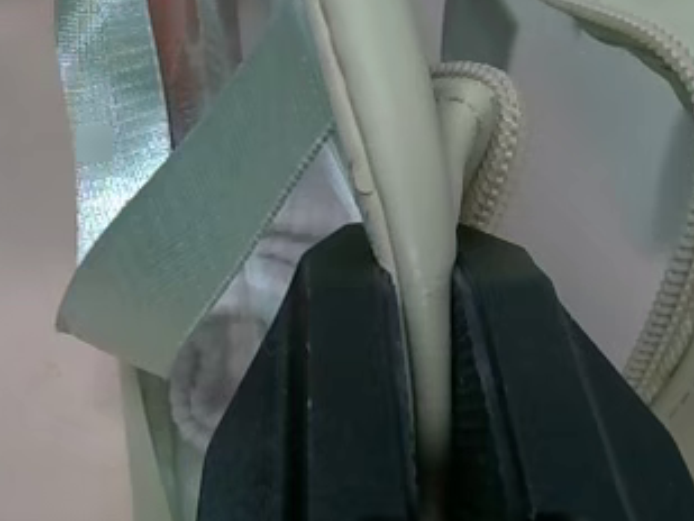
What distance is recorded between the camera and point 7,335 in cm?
21.8

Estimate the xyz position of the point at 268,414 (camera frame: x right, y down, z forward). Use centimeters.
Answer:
(-0.6, 1.1, 6.8)

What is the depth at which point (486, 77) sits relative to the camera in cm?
9.2

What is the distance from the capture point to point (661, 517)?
64 mm

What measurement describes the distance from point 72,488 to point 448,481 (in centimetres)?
14.7

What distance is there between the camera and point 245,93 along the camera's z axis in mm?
103

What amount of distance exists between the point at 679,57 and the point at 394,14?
2.9 cm

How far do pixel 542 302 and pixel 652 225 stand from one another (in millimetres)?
21

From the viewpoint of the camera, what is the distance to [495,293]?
0.075 m

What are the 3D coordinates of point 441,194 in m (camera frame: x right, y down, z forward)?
(0.009, -0.006, 0.081)

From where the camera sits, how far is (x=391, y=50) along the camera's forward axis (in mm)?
84

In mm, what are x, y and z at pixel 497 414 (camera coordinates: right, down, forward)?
(11, 11, 67)

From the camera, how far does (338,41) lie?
0.278ft

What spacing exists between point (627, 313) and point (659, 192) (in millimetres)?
12

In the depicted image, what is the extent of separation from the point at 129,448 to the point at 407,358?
14.9 centimetres

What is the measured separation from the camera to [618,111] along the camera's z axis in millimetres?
93

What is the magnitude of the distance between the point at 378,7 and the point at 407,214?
0.071 feet

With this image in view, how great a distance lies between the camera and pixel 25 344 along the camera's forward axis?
21.9 centimetres
